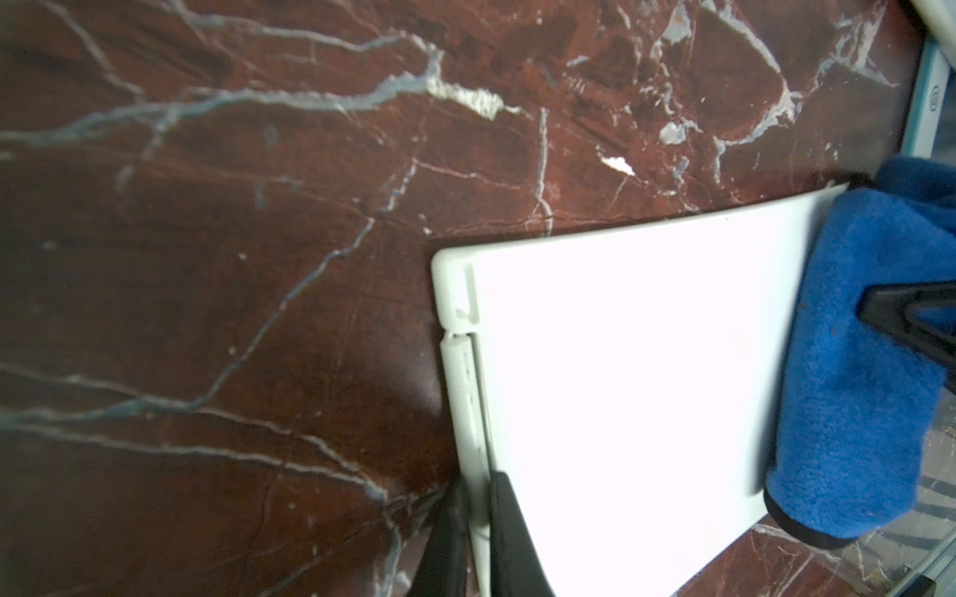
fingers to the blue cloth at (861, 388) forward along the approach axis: 2 in
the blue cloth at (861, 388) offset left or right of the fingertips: 7 in right
